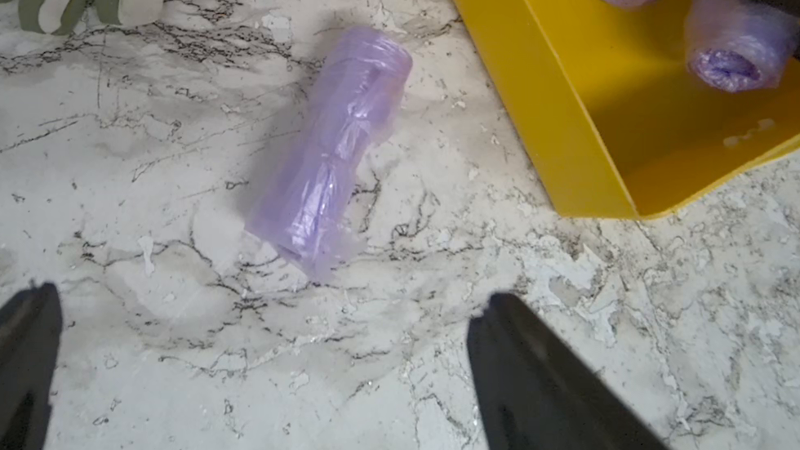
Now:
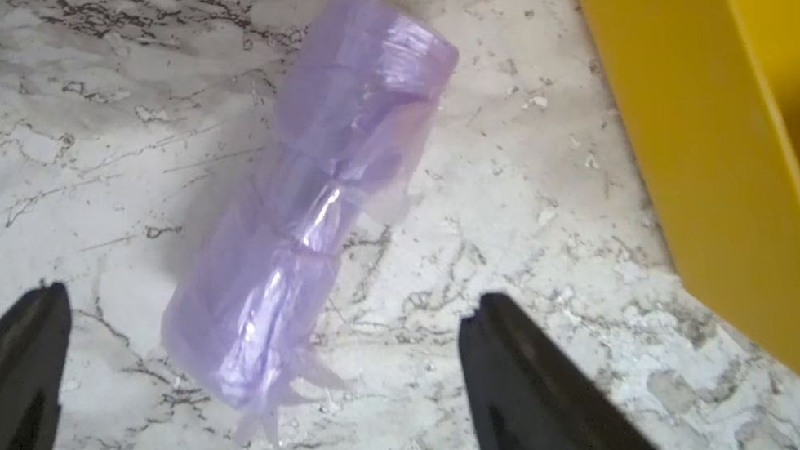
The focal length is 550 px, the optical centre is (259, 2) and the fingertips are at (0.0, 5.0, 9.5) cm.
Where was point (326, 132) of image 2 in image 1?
[345, 93]
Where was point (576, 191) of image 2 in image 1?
[488, 158]
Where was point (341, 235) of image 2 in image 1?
[356, 159]
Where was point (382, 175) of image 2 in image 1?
[378, 119]
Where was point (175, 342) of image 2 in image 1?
[259, 222]
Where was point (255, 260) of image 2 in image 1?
[310, 160]
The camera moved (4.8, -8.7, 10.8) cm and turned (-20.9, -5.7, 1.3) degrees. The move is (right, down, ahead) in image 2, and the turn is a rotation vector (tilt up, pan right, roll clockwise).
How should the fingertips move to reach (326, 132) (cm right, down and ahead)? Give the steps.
Match in image 1: (345, 93)
Lens distortion: small
With the camera's turn undone = (345, 93) rotated by (20.9, 5.7, -1.3) degrees = (403, -113)
Parallax in y = -113 − 132 = -245 px
Pixels from centre = -113 − 2 = -115 px
Depth = (focal length × move down − pixels from centre × move ahead) / parallax = (550 × (-8.7) − (-115) × 10.8) / (-245) = (-4785 − (-1242)) / (-245) = -3543 / (-245) = 14.5 cm
Right of the camera ≈ 1.7 cm
Down from the camera ≈ 3.2 cm
Offset = (right, down, depth) − fingertips = (1.7, 3.2, 14.5) − (0.0, 5.0, 9.5) = (1.7, -1.8, 5.0) cm
If I closed now, would that point be between the fingertips? no
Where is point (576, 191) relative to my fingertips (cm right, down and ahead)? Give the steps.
Match in image 1: (488, 158)
Lens distortion: small
With the camera's turn undone = (488, 158) rotated by (20.9, 5.7, -1.3) degrees = (548, -50)
Parallax in y = -50 − 191 = -241 px
Pixels from centre = -50 − 2 = -52 px
Depth = (focal length × move down − pixels from centre × move ahead) / parallax = (550 × (-8.7) − (-52) × 10.8) / (-241) = (-4785 − (-561.6)) / (-241) = -4223.4 / (-241) = 17.5 cm
Right of the camera ≈ 10.1 cm
Down from the camera ≈ 5.6 cm
Offset = (right, down, depth) − fingertips = (10.1, 5.6, 17.5) − (0.0, 5.0, 9.5) = (10.1, 0.6, 8.0) cm
If I closed now, would that point be between the fingertips? no
